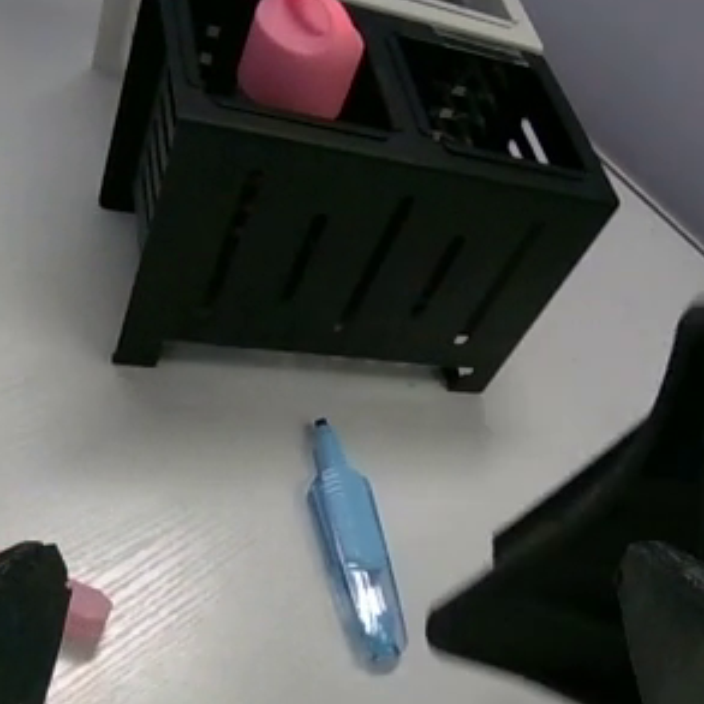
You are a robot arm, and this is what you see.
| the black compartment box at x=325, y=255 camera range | 37.9cm. |
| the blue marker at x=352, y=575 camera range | 38.0cm. |
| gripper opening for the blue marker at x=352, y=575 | 2.6cm. |
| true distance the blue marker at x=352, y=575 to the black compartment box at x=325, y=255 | 12.9cm. |
